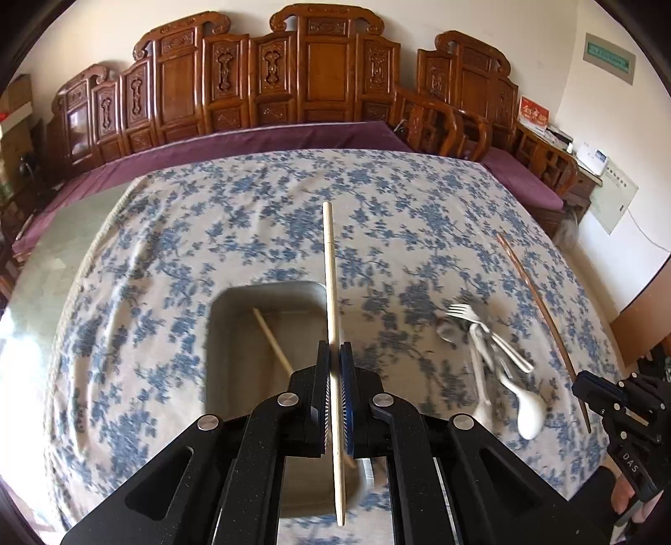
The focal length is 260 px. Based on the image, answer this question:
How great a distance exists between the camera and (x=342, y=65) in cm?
84.9

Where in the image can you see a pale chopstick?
(331, 273)

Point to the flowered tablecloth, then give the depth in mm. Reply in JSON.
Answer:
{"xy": [168, 235], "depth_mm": 355}

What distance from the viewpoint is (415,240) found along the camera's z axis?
37.5 centimetres

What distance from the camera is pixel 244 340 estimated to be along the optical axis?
0.261 m

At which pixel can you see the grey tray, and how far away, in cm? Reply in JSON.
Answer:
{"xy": [218, 336], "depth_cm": 23.0}

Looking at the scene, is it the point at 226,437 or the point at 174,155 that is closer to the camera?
the point at 226,437

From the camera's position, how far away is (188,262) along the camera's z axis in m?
0.322

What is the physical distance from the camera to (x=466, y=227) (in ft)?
1.368

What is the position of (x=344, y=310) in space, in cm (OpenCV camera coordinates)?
(1.0, 2.9, 29.6)

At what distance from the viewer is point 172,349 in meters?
0.245

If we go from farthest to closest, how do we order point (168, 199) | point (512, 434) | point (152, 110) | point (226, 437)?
point (152, 110) → point (168, 199) → point (512, 434) → point (226, 437)

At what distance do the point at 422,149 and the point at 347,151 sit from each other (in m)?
0.451

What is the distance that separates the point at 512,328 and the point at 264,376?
32.1cm

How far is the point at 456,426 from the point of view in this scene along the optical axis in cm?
6.3

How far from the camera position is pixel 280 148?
81.1cm

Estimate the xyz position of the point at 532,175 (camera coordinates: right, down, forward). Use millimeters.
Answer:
(1009, -561, 938)

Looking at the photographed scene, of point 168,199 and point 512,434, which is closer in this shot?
point 512,434

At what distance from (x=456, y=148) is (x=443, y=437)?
85.5cm

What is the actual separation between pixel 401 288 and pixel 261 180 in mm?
338
